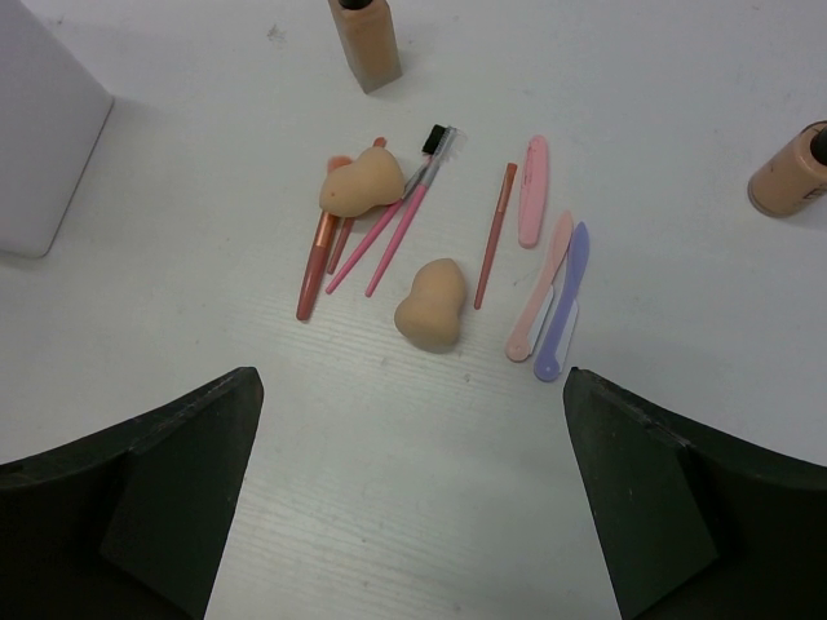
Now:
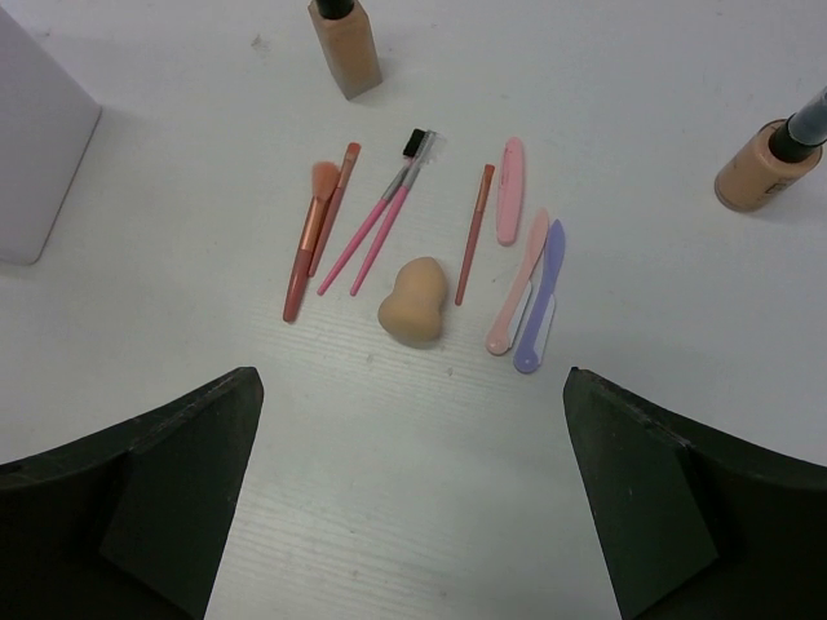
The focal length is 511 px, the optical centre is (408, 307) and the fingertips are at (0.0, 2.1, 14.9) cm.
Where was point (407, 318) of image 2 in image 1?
[424, 322]
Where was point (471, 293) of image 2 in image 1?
[490, 297]
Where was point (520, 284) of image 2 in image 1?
[541, 289]
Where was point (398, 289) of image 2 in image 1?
[416, 292]
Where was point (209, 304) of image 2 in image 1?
[221, 302]
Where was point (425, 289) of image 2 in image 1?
[444, 293]
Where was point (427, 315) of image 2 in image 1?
[444, 319]
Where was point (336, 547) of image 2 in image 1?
[347, 556]
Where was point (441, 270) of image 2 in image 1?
[460, 273]
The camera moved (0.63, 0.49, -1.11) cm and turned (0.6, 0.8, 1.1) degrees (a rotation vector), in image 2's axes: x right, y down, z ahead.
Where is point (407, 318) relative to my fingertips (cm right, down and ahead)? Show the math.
In image 1: (424, 322)
Lens distortion: small, but the parallax is too slight for a reliable depth
Depth ≈ 30.4 cm
Right of the camera = (x − centre x) × depth ÷ focal length = (407 − 408) × 30.4 ÷ 511 = -0.1 cm
Down from the camera = (y − centre y) × depth ÷ focal length = (318 − 307) × 30.4 ÷ 511 = 0.7 cm
From the fingertips = (right, down, depth) − fingertips = (-0.1, 0.7, 30.4) − (0.0, 2.1, 14.9) = (-0.1, -1.4, 15.5) cm
Between the fingers? no
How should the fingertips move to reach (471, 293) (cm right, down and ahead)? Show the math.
In image 1: (490, 297)
Lens distortion: small
With the camera's turn undone = (490, 297) rotated by (-0.6, -0.8, -1.1) degrees = (483, 301)
Parallax in x = 483 − 471 = 12 px
Pixels from centre = 483 − 408 = 75 px
Depth = (focal length × move right − pixels from centre × move ahead) ÷ parallax = (511 × 0.63 − 75 × (-1.11)) ÷ 12 = (321.93 − (-83.25)) ÷ 12 = 405.18 ÷ 12 = 33.8 cm
Right of the camera = (x − centre x) × depth ÷ focal length = (471 − 408) × 33.8 ÷ 511 = 4.2 cm
Down from the camera = (y − centre y) × depth ÷ focal length = (293 − 307) × 33.8 ÷ 511 = -0.9 cm
From the fingertips = (right, down, depth) − fingertips = (4.2, -0.9, 33.8) − (0.0, 2.1, 14.9) = (4.2, -3.0, 18.9) cm
Between the fingers? no
